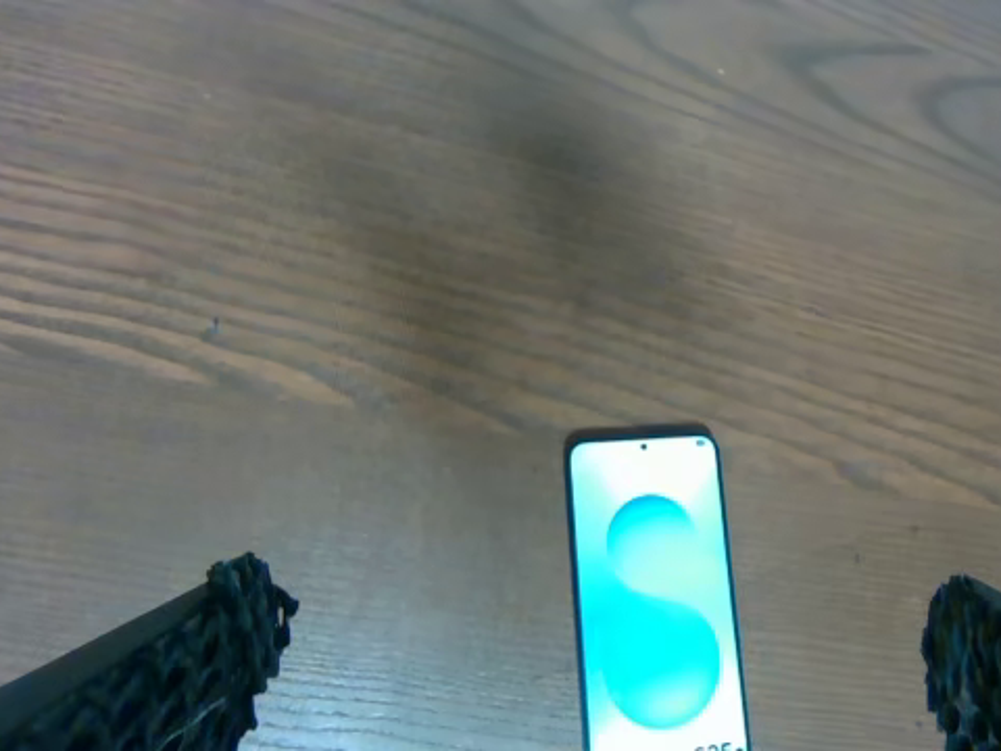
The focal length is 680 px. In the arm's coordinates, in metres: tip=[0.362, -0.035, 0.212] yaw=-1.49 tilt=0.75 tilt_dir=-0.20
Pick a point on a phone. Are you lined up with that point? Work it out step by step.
Phone: at (651, 566)
Spot straight below the gripper: (478, 571)
Offset right in the image ~ 0.078 m
Offset up in the image ~ 0.003 m
Image right, in the arm's axes = (cos(yaw), sin(yaw)) = (cos(-1.49), sin(-1.49)) = (0.081, -0.997)
Image up, in the arm's axes = (-sin(yaw), cos(yaw)) = (0.997, 0.081)
Move = offset right * image right + offset up * image up = 0.078 * (0.081, -0.997) + 0.003 * (0.997, 0.081) = (0.009, -0.078) m
Target = tip + move = (0.362, -0.035) + (0.009, -0.078) = (0.371, -0.113) m
Length of the move = sqrt(0.009**2 + (-0.078)**2) = 0.079 m
Lined up (within 0.02 m)? 0.079 >= 0.02, so no
